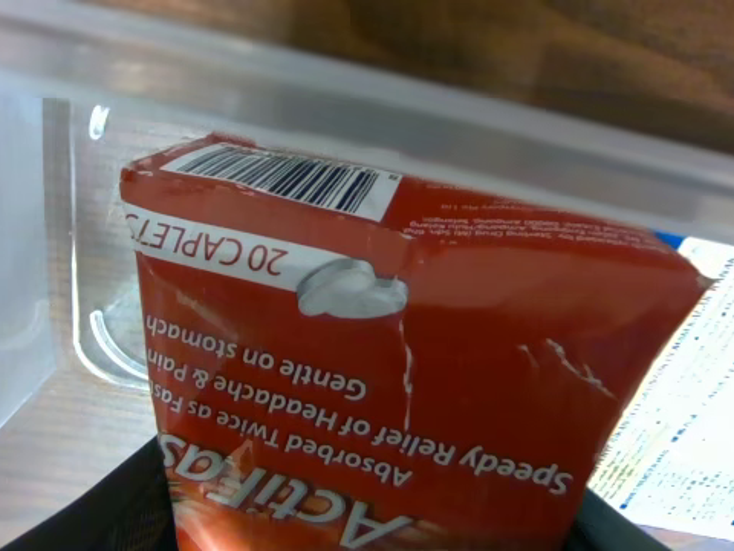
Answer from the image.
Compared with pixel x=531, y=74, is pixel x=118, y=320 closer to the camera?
no

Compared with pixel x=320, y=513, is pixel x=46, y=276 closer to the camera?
no

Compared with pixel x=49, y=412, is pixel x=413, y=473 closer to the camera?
yes

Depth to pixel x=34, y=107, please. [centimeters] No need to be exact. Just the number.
13

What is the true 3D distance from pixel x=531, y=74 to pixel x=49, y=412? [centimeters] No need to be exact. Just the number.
19

